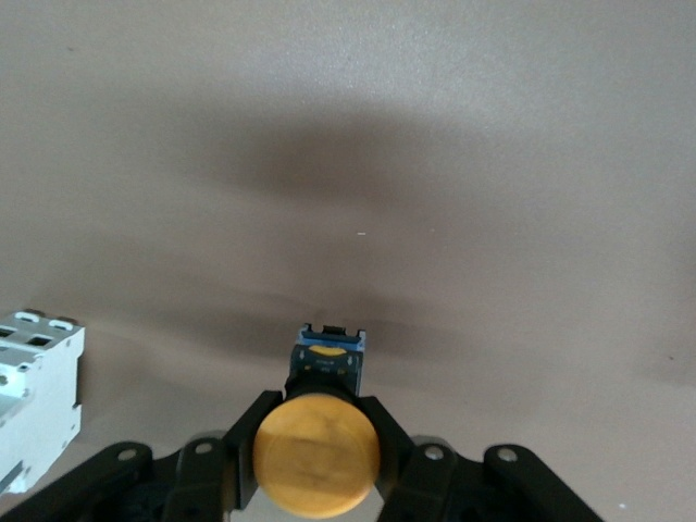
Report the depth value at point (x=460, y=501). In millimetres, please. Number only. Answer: 102
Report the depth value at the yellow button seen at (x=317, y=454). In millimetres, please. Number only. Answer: 128
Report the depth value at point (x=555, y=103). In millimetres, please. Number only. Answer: 181
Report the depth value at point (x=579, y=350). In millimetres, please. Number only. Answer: 222
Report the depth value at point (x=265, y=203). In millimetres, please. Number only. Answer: 198
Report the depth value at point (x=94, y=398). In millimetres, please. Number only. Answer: 238
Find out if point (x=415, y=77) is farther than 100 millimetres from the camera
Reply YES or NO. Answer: YES.
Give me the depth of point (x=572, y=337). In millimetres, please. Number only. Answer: 219
